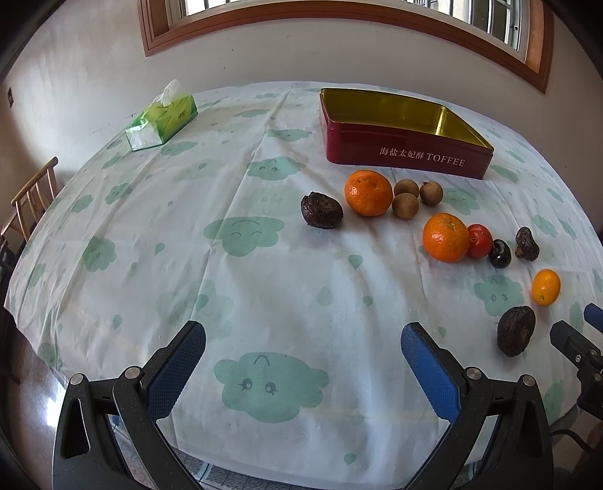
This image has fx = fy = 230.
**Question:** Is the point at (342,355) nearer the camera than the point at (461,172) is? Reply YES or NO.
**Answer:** YES

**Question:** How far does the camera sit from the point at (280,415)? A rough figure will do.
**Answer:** The camera is 111 millimeters from the point at (280,415).

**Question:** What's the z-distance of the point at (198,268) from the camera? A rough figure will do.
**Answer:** Roughly 172 millimeters from the viewpoint.

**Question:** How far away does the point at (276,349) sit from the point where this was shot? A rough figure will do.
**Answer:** The point at (276,349) sits about 135 millimeters away.

